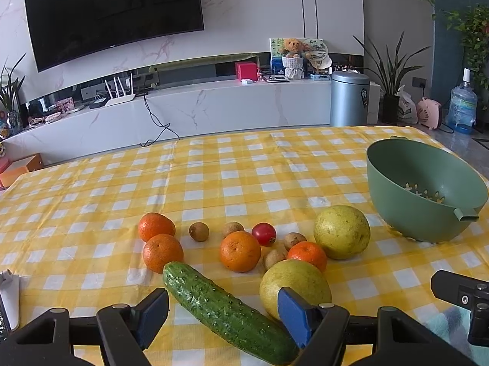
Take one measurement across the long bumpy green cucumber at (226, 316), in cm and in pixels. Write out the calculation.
Physical size ≈ 3.8 cm
Opposite edges: (216, 334), (238, 298)
Size in the image = √((238 − 216)² + (334 − 298)²) = 42 px
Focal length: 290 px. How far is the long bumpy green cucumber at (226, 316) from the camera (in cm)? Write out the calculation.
Depth = focal length × physical size ÷ size in the image = 290 × 3.8 ÷ 42 = 26.2 cm
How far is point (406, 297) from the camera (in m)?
0.260
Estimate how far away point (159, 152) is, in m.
0.624
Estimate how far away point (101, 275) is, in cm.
33.7
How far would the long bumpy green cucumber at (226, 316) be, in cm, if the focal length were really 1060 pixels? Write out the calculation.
Depth = focal length × physical size ÷ size in the image = 1060 × 3.8 ÷ 42 = 95.9 cm
